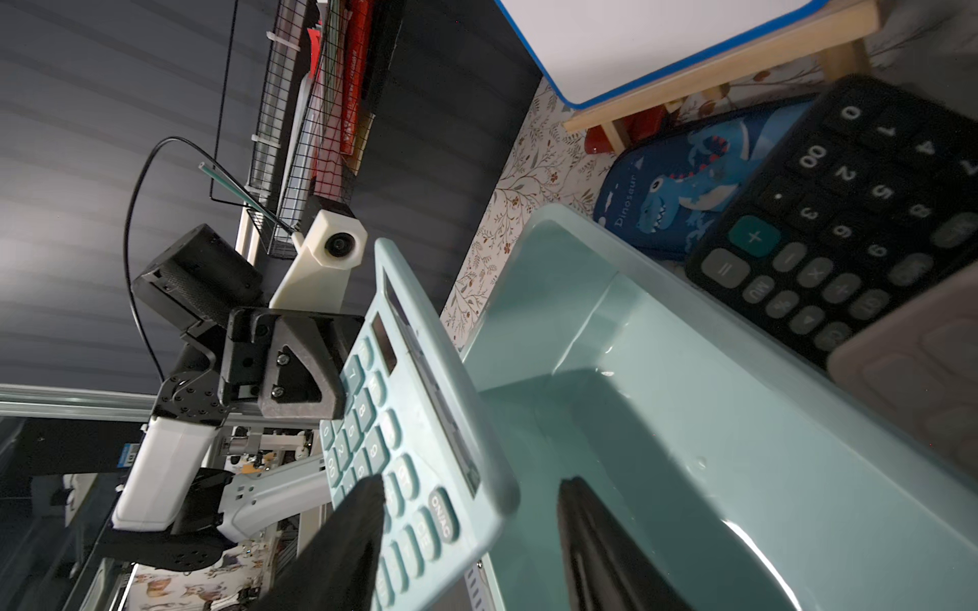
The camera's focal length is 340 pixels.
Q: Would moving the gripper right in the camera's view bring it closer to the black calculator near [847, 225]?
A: yes
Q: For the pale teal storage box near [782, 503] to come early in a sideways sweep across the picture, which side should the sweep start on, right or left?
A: right
